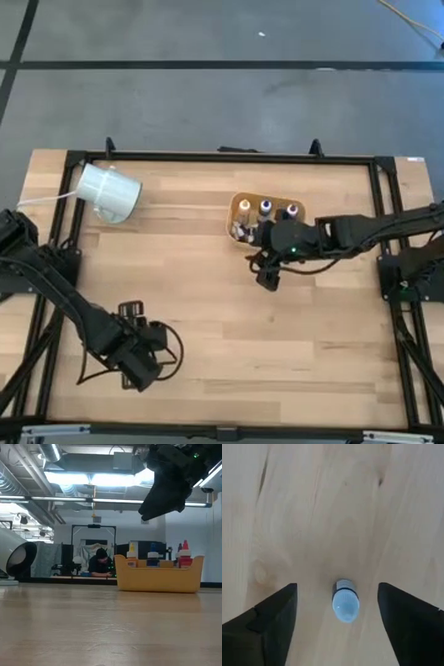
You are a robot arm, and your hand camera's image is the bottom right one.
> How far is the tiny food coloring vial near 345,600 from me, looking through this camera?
Approx. 12.8 centimetres
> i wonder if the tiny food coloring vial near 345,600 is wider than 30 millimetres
No
